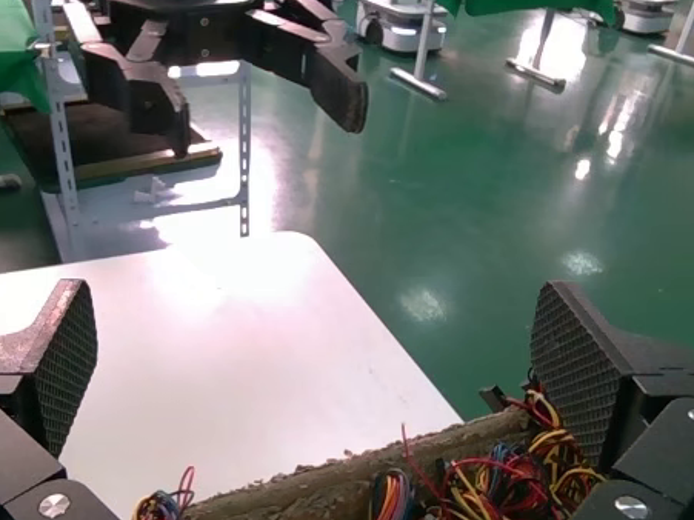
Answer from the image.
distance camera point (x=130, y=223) around 5.7ft
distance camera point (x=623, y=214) around 7.9ft
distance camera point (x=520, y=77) around 11.6ft
